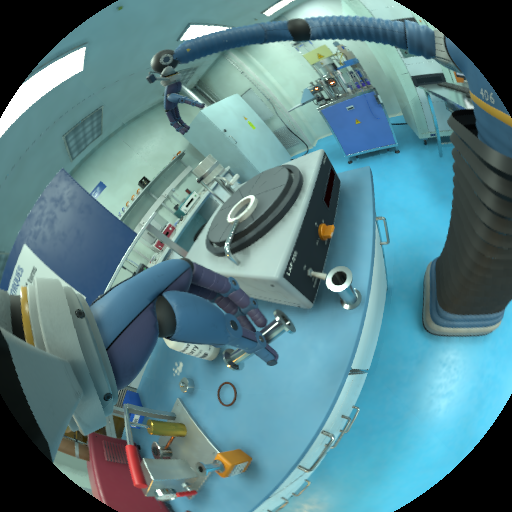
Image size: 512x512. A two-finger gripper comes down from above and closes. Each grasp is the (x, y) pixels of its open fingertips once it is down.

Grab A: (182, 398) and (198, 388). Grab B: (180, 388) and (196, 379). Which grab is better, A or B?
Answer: B

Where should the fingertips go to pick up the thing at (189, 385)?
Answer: [[187, 396], [189, 375]]

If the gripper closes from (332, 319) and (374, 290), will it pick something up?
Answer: No

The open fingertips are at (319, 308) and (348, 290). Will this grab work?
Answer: No

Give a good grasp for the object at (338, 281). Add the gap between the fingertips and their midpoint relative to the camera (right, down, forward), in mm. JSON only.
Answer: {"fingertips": [[328, 297], [360, 276]], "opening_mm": 60, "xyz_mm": [135, 48, 241]}

